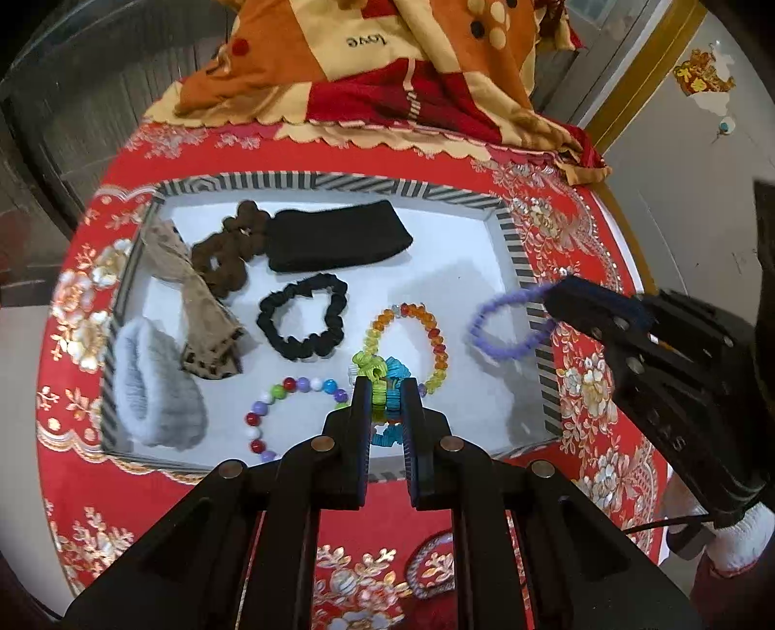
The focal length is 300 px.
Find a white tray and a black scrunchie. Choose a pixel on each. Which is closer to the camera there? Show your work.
White tray: pixel (458, 261), depth ≈ 26.4 cm
Black scrunchie: pixel (321, 344), depth ≈ 20.1 cm
Compare the depths: 20.1 < 26.4
Closer: black scrunchie
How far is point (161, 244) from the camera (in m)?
0.171
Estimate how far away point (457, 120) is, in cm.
34.6
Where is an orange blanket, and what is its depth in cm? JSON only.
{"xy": [407, 69], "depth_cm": 31.8}
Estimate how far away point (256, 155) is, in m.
0.271
